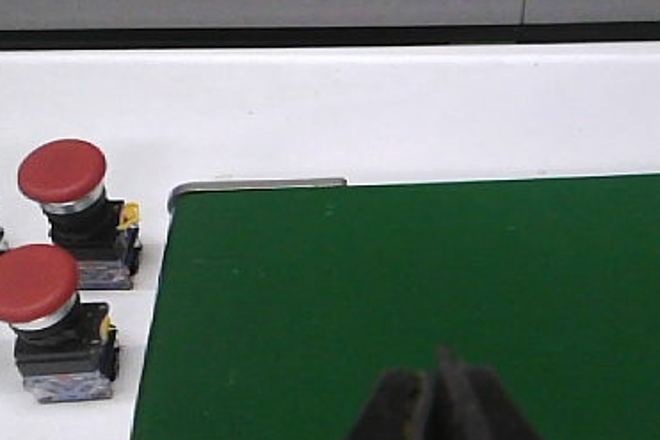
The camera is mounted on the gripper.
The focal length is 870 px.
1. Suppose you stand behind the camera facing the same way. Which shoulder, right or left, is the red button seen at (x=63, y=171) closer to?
left
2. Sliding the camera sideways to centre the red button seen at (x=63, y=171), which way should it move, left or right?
left
